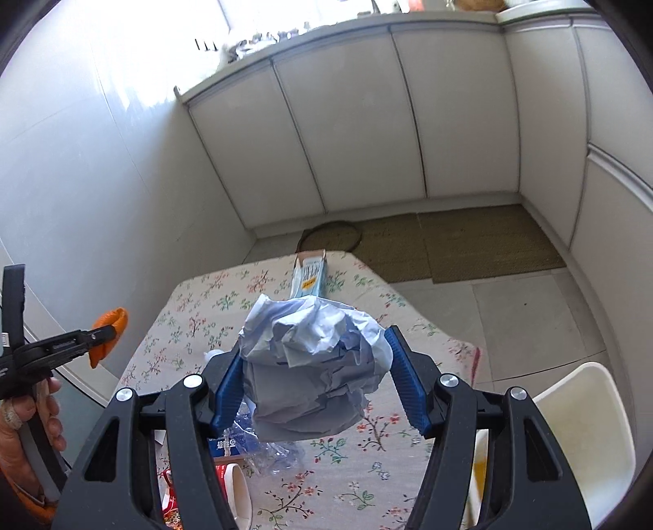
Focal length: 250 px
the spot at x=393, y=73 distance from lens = 578 mm
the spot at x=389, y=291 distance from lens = 363 mm
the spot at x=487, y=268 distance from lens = 629 mm
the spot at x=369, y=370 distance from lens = 85 mm
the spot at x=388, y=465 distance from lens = 183 mm
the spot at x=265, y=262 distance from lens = 496 mm
